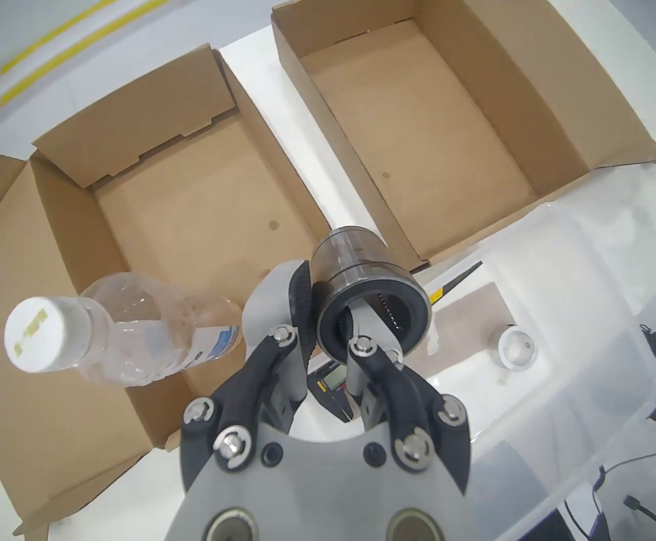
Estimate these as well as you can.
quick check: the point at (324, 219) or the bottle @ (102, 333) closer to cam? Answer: the bottle @ (102, 333)
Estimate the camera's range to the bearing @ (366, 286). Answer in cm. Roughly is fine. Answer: around 11 cm
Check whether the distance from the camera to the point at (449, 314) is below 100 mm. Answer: no
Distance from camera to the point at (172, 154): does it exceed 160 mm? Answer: yes
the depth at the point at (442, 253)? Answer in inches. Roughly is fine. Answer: around 8 in
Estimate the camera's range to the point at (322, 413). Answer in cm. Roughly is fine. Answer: around 26 cm
